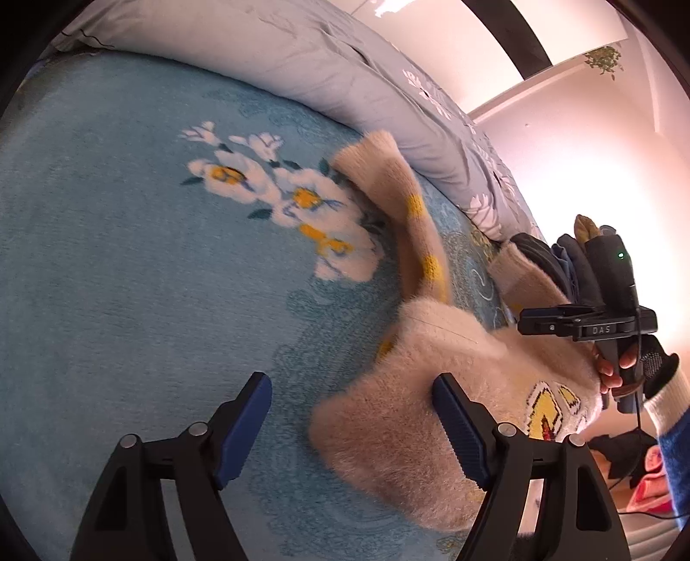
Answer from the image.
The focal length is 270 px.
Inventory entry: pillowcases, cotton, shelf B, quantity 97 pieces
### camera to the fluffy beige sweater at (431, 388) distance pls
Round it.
About 5 in.

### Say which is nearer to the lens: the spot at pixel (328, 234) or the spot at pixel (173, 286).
The spot at pixel (173, 286).

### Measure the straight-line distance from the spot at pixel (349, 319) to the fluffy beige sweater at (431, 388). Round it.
About 3 in.

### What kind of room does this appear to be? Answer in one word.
Bedroom

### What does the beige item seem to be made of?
It seems to be made of a soft, fuzzy knit fabric.

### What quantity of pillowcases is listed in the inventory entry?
The entry lists 97 pieces.

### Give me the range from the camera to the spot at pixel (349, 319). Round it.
About 7 in.

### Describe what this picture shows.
A fluffy beige garment with yellow details lies on a blue floral cover, with a black gripper in front and a person's hand holding another black device at the right.

